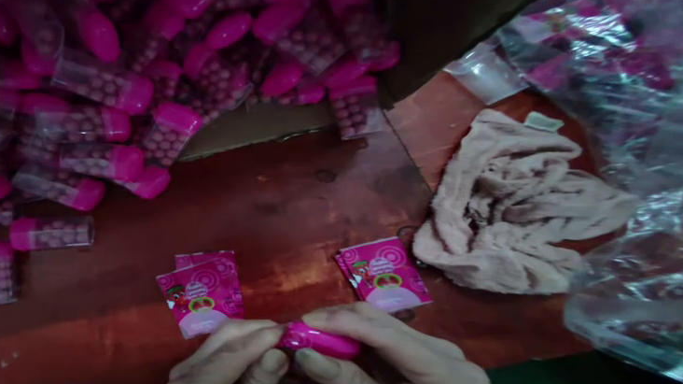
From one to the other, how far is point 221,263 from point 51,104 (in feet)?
0.71

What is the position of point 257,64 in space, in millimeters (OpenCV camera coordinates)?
(-69, -146, 255)

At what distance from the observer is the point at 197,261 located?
0.724 ft

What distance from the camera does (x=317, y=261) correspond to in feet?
0.84

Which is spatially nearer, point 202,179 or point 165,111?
point 165,111

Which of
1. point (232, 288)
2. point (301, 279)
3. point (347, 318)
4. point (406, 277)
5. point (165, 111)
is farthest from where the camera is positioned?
point (406, 277)

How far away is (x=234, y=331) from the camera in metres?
0.16

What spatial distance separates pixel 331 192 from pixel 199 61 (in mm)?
183

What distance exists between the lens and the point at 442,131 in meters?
0.33

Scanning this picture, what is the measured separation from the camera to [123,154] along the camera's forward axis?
0.612 ft

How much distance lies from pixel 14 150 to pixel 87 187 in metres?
0.07

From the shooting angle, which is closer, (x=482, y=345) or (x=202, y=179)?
(x=202, y=179)

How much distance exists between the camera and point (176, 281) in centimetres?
20.8

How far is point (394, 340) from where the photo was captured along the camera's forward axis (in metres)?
0.16

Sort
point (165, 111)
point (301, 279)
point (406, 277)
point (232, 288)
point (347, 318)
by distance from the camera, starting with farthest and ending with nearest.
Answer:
point (406, 277) > point (301, 279) > point (232, 288) > point (165, 111) > point (347, 318)

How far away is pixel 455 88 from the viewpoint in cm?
34.1

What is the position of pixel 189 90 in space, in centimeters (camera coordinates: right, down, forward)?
(-13.3, -12.8, 25.0)

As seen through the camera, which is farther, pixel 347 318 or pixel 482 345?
pixel 482 345

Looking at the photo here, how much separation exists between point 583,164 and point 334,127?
193 millimetres

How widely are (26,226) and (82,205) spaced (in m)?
0.05

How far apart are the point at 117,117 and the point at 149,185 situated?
7.7cm

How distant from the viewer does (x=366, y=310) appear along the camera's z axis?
175 millimetres

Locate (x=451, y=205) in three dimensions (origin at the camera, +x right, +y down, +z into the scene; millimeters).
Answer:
(79, 15, 294)
